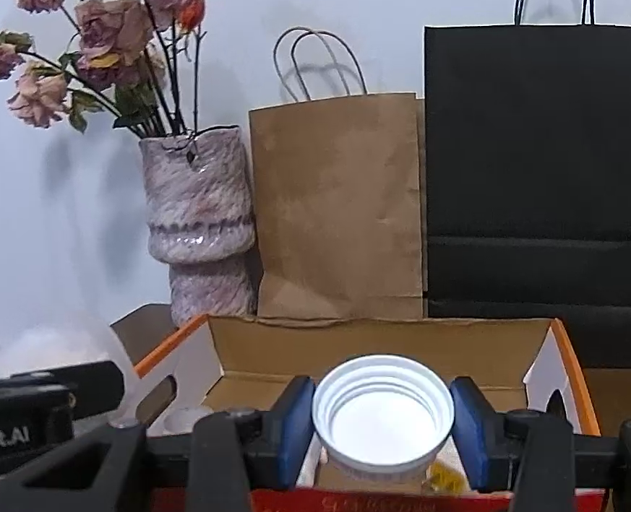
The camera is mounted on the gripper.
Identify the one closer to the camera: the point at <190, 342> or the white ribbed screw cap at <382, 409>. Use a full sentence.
Of the point at <190, 342> and the white ribbed screw cap at <382, 409>, the camera is closer to the white ribbed screw cap at <382, 409>.

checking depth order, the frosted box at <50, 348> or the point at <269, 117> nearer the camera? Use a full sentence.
For the frosted box at <50, 348> versus the point at <269, 117>, closer to the camera is the frosted box at <50, 348>.

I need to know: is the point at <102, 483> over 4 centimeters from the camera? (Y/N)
Y

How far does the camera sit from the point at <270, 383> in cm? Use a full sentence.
The camera sees the point at <270, 383> at a depth of 50.8 centimeters.

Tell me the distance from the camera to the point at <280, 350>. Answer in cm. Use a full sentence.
The z-distance from the camera to the point at <280, 350> is 50.2 centimeters.

